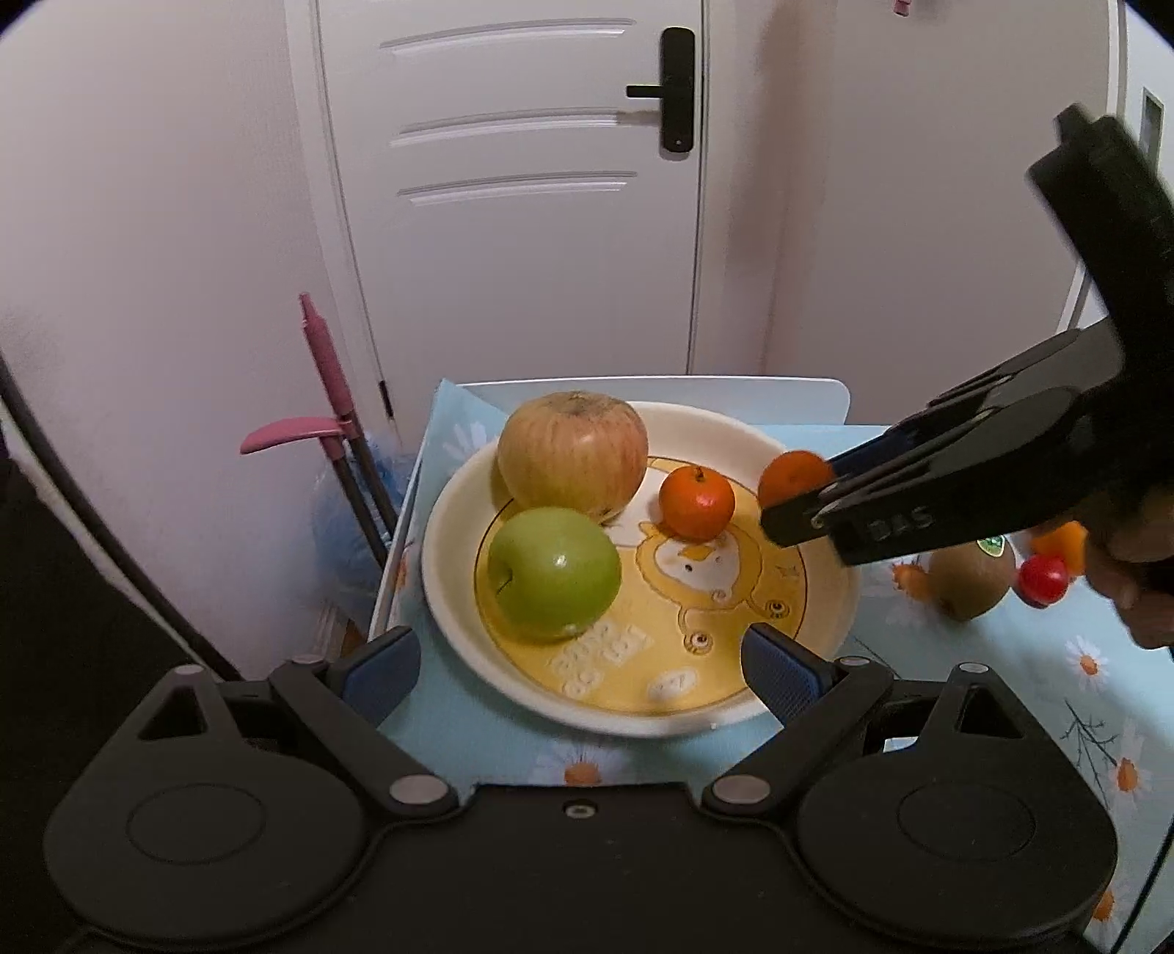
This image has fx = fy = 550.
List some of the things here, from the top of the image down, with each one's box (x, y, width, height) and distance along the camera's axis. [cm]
1. white door: [319, 0, 382, 443]; 102.4 cm
2. black door handle: [626, 27, 70, 126]; 82.8 cm
3. pink handled tool: [299, 294, 99, 240]; 38.8 cm
4. red yellow apple: [497, 391, 151, 131]; 24.3 cm
5. yellow cartoon plate: [422, 403, 436, 334]; 22.9 cm
6. pink handled tool: [240, 417, 147, 150]; 45.3 cm
7. blue plastic bag: [311, 435, 104, 197]; 85.6 cm
8. orange fruit: [757, 450, 78, 59]; 21.9 cm
9. orange fruit: [659, 465, 76, 77]; 26.4 cm
10. green apple: [487, 507, 134, 133]; 21.0 cm
11. brown kiwi: [927, 537, 89, 85]; 22.3 cm
12. red cherry tomato: [1016, 554, 54, 54]; 22.8 cm

